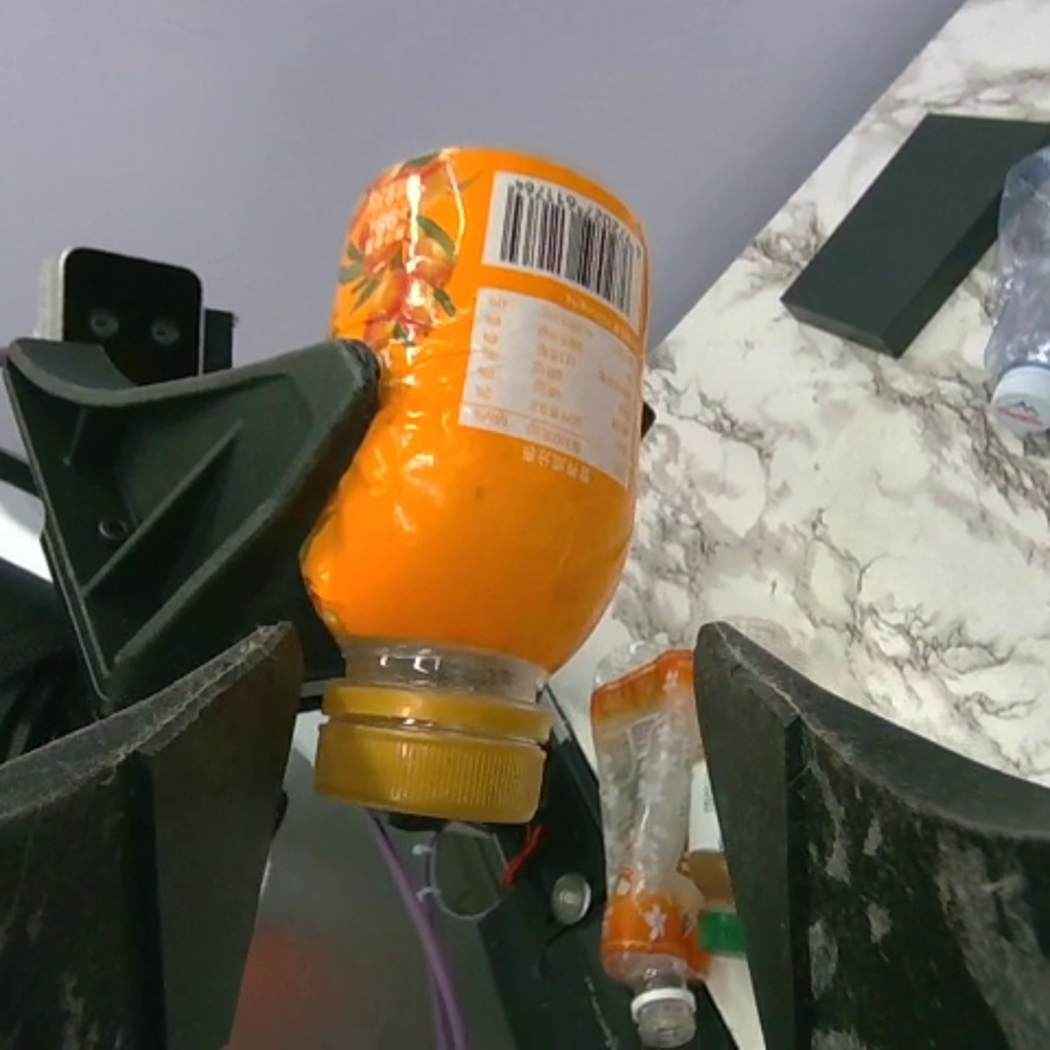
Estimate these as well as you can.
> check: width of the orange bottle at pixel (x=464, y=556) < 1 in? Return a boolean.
False
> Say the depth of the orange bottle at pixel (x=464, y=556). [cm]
13.0 cm
